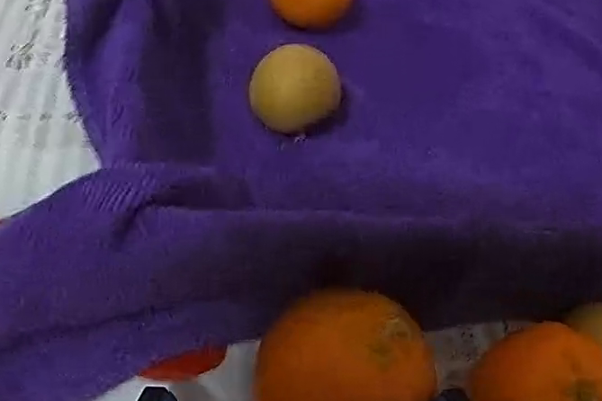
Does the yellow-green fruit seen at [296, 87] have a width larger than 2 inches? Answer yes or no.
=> No
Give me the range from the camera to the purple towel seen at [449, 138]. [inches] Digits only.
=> 7.2
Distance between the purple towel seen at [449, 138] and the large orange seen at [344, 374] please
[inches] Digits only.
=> 4.2
